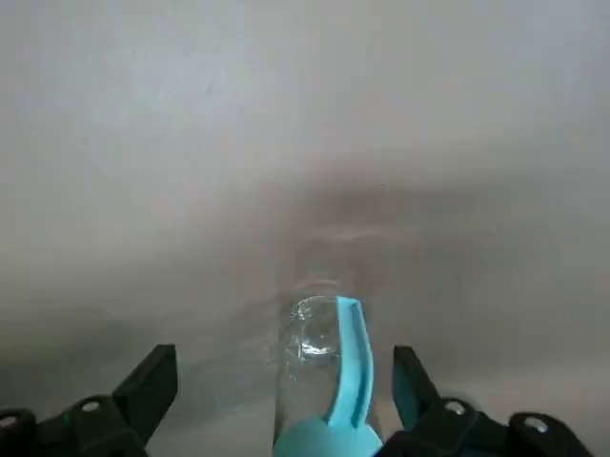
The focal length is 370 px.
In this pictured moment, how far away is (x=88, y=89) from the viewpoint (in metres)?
0.308

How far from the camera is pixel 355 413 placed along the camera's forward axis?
0.702 ft

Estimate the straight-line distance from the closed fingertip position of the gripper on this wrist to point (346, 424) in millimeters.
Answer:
89

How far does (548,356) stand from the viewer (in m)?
0.367

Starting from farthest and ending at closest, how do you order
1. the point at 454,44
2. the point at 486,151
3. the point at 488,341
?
the point at 488,341 → the point at 486,151 → the point at 454,44

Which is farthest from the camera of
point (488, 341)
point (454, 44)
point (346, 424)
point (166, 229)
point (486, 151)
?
point (488, 341)

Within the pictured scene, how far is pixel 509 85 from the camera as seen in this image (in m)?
0.303

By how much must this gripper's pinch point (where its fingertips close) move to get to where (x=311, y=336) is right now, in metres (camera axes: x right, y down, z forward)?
(0.013, 0.051, 0.209)

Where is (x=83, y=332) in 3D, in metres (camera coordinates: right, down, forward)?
(-0.223, 0.099, 0.367)

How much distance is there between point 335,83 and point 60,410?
0.434m

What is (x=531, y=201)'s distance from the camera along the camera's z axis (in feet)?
1.076

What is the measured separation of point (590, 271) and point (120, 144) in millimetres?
443

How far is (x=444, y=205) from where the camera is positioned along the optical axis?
1.082 feet

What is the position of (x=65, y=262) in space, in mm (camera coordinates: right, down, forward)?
(-229, 27, 348)

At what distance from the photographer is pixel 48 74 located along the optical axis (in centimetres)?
30.5

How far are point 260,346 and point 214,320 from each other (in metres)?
0.052

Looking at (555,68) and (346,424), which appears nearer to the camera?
(346,424)

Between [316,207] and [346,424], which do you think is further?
[316,207]

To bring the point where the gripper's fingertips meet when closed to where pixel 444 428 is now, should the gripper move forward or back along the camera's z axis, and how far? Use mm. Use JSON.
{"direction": "back", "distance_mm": 68}

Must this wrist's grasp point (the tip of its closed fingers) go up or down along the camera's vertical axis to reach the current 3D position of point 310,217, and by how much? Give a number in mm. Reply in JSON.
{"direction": "up", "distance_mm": 65}

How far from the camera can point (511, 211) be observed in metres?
0.330

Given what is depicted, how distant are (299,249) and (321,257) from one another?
0.071ft

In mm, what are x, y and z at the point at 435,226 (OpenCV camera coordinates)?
(116, -7, 335)

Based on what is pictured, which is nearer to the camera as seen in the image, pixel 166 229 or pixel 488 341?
pixel 166 229

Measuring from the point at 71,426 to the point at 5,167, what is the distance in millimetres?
333

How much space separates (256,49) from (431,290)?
0.264 m

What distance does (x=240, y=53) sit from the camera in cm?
30.0
